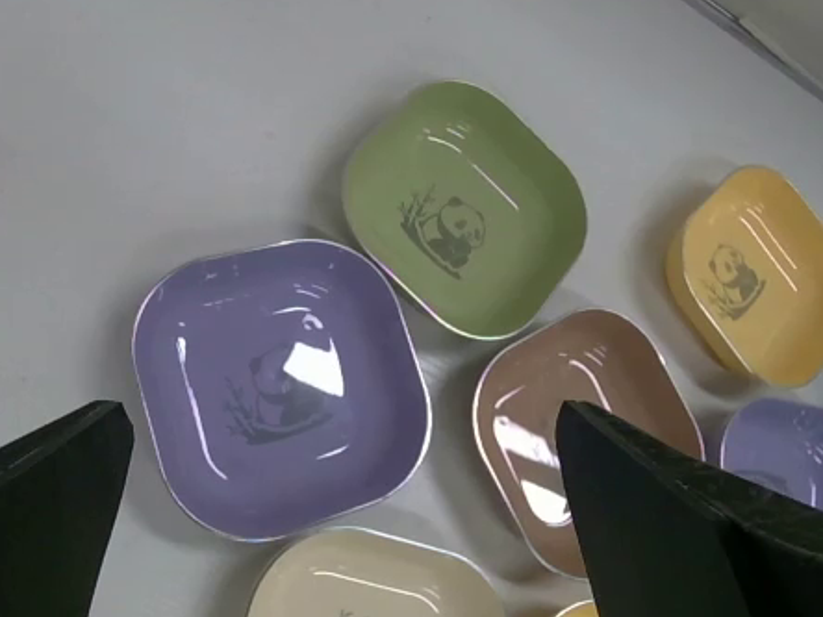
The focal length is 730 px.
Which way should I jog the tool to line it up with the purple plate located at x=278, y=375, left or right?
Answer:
left
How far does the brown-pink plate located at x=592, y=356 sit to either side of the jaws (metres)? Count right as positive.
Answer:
+0.15
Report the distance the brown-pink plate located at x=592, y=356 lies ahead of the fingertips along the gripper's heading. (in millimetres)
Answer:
205
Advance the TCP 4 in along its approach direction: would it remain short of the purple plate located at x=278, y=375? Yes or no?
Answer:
Yes
